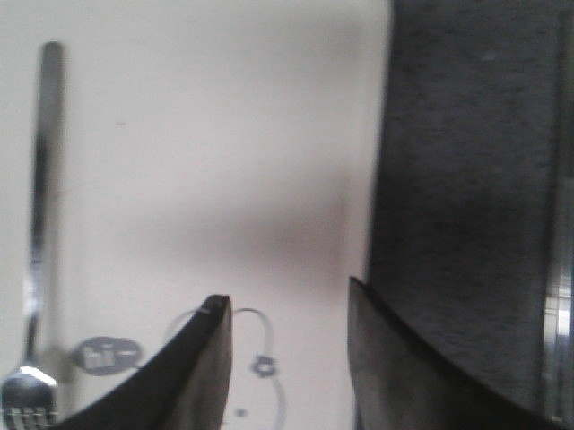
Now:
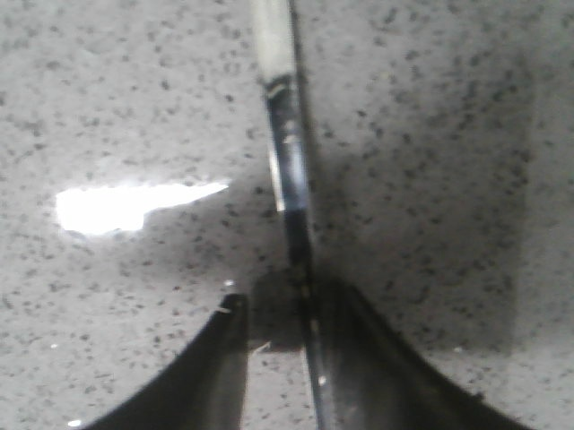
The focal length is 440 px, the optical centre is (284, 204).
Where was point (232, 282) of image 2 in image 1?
out of view
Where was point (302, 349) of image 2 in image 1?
out of view
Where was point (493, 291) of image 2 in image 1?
out of view
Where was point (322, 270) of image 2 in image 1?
out of view
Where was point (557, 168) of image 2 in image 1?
out of view
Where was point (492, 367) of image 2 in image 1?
out of view
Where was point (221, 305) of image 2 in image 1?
on the gripper
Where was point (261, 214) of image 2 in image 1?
out of view
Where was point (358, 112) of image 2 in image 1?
out of view
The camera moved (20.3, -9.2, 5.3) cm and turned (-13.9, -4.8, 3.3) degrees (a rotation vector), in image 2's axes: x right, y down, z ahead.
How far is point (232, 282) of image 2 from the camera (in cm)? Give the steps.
In image 1: out of view, so can't triangulate
Depth ≈ 12.6 cm
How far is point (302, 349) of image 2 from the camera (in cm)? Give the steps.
In image 1: out of view, so can't triangulate
Depth ≈ 13.1 cm
